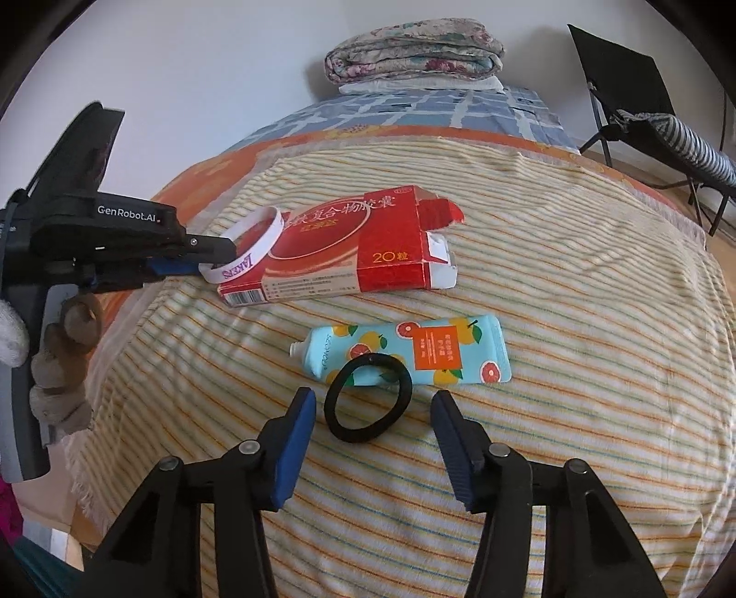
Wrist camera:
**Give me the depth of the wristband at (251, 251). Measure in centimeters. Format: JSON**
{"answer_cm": 16.7}

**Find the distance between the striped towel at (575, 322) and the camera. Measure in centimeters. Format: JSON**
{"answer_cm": 13.2}

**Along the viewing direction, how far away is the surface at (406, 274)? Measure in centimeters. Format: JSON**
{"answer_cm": 15.1}

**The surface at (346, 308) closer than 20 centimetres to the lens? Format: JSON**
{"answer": true}

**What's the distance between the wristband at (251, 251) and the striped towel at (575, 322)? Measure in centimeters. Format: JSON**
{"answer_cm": 20.3}

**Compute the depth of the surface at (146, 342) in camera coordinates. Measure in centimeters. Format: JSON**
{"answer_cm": 17.6}

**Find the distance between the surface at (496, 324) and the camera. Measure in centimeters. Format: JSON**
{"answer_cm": 14.0}

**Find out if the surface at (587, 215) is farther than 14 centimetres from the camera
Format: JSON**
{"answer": true}

